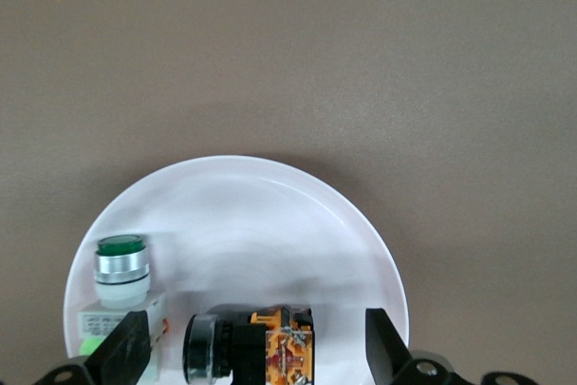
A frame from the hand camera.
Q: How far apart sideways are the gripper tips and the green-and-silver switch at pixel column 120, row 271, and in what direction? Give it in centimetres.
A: 7.2 cm to the left
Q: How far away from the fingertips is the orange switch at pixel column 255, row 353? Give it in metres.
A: 0.036 m
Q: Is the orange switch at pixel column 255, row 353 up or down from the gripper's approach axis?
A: down
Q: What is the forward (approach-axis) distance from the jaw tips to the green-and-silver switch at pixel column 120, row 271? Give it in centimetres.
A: 2.9 cm
